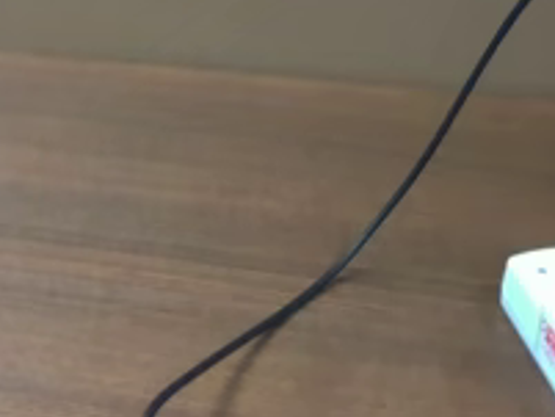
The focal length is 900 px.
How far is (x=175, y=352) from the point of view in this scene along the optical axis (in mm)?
391

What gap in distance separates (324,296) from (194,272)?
6.4cm

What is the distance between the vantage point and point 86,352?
0.390 m

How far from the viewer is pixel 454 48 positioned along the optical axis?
61.2 centimetres

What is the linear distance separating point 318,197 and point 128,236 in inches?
4.19

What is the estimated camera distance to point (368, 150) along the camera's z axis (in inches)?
21.45

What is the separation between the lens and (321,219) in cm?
47.8

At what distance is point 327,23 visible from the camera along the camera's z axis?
61.7 cm

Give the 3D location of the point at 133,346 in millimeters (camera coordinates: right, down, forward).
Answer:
(-61, 58, 392)

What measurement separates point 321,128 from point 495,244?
5.94 inches

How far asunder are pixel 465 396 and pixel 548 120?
0.884ft

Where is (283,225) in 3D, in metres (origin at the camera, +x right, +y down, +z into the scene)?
(0.003, 0.008, 0.472)

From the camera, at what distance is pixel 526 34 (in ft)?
1.960

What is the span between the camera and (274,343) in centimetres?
39.4

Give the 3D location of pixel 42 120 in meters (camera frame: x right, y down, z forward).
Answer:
(-0.150, -0.057, 0.572)

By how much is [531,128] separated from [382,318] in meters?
0.221

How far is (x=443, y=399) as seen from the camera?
0.368 metres

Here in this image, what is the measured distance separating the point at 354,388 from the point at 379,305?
0.055 meters
